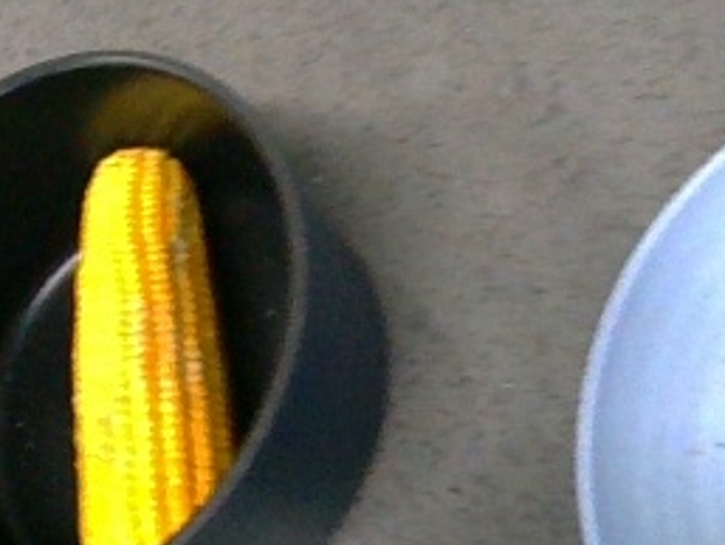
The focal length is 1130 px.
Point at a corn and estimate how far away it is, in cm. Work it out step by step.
Location: (153, 408)
Edge pixels: (75, 367), (221, 360)
Size in the image = √((221 - 75)² + (367 - 360)²) = 146 px
Physical size ≈ 4.7 cm
Distance from the camera = focal length × physical size / size in the image = 1130 × 4.7 / 146 = 36.4 cm
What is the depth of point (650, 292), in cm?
30.6
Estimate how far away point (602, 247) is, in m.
0.34
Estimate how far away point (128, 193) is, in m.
0.38
